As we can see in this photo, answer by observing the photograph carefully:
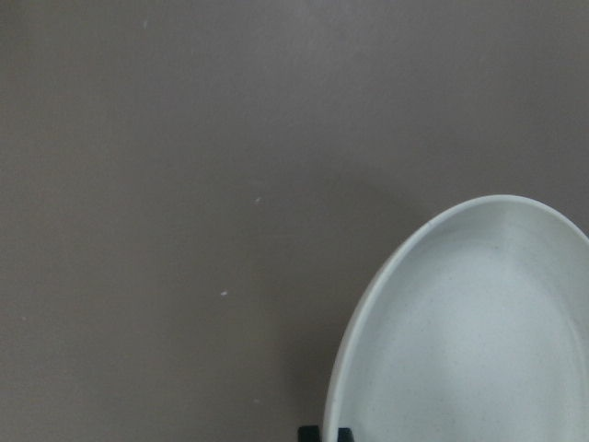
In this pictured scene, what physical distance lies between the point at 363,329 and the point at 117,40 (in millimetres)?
169

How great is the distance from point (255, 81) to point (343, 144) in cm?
5.8

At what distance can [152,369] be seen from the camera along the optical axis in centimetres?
19.3

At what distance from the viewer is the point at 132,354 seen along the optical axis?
19.1cm

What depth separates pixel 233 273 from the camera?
0.209 meters

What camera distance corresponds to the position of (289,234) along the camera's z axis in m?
0.222

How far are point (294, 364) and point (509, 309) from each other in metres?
0.111

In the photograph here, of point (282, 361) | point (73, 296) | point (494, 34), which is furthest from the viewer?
point (494, 34)

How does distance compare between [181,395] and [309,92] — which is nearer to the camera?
[181,395]

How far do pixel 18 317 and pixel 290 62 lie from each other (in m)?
0.174

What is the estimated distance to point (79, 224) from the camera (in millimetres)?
185

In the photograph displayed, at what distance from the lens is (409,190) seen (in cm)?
25.2

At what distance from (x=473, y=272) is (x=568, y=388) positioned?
9.0 cm

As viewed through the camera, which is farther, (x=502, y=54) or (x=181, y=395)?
(x=502, y=54)

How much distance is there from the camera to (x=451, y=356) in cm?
19.8

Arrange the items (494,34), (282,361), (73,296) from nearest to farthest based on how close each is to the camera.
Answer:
(73,296) < (282,361) < (494,34)

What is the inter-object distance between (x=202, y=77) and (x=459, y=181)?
165 mm

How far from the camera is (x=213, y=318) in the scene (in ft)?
0.672

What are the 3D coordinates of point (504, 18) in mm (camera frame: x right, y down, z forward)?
(143, -139, 290)

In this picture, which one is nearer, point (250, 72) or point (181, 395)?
point (181, 395)

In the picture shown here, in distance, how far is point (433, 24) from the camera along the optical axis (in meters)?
0.266

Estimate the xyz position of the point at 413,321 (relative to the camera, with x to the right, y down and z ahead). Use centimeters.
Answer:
(5.3, 4.4, 19.0)

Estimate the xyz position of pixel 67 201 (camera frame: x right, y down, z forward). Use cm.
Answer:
(-9.8, -1.0, 18.4)
